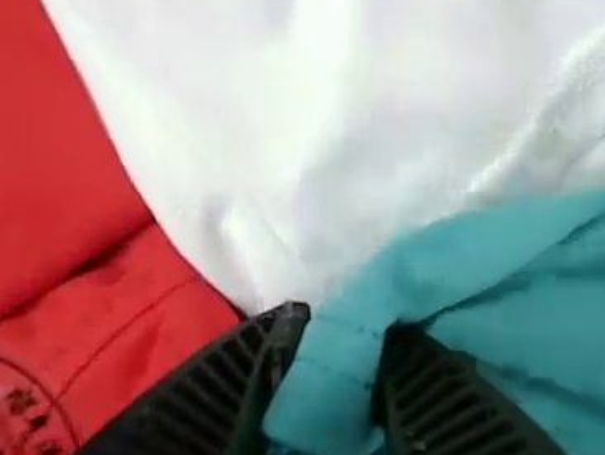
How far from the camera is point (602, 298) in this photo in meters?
0.128

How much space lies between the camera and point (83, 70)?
0.136 metres

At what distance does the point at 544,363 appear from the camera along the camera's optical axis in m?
0.129

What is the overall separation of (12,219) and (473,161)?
8.1cm

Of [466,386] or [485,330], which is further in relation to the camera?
[485,330]

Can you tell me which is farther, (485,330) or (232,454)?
(485,330)

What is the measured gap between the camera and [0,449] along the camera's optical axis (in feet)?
0.419

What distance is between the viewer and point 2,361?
12.7cm

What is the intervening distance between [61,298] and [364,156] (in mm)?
56

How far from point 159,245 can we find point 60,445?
0.115 ft

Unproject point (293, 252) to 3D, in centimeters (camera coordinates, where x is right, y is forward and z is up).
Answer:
(-0.2, 13.2, -0.4)

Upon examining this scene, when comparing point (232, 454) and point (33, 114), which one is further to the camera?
point (33, 114)

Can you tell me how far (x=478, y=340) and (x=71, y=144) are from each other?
79mm

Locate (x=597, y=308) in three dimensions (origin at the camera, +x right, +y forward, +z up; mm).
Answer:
(51, 128, -14)

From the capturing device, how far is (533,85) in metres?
0.132

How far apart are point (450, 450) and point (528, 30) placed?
0.251ft

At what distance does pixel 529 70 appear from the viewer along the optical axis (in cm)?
13.2

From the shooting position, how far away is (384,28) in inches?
5.08

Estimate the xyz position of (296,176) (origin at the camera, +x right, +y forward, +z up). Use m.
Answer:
(-0.001, 0.129, 0.009)

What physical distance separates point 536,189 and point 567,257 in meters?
0.015

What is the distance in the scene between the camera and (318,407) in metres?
0.115
